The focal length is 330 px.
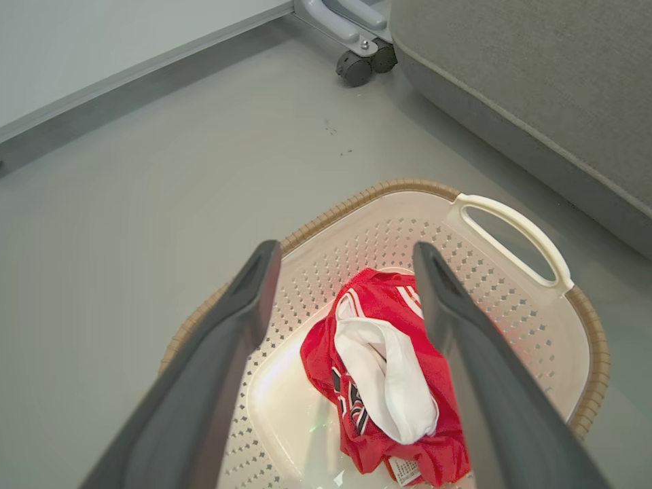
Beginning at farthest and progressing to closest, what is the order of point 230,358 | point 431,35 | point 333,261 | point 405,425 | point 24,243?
1. point 24,243
2. point 431,35
3. point 333,261
4. point 405,425
5. point 230,358

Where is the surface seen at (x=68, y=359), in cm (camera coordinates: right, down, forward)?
(-29.5, 13.2, 38.4)

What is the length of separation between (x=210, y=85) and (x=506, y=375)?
2.195 ft

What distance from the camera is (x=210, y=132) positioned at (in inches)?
21.41

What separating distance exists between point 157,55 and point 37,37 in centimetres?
15.5

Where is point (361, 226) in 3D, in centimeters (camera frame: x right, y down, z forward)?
(3.5, -1.7, 31.9)

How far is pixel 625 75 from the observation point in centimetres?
27.2

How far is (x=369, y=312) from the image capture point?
334mm

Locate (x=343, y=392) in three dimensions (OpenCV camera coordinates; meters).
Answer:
(0.017, 0.136, 0.310)

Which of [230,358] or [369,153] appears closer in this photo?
[230,358]

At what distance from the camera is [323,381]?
13.43 inches

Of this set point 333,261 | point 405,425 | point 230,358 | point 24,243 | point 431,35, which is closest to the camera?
point 230,358

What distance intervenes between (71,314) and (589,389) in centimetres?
52.4

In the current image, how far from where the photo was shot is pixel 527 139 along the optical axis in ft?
1.279

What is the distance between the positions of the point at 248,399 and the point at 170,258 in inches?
8.27

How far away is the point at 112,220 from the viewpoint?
46.9 cm

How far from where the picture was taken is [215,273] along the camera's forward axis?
0.428 meters

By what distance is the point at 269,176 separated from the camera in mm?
498

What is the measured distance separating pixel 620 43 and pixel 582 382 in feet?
0.934

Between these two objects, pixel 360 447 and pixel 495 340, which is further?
pixel 360 447

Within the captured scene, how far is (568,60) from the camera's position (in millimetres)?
302

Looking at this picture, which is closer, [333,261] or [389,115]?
[333,261]

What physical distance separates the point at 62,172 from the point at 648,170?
75.3 centimetres
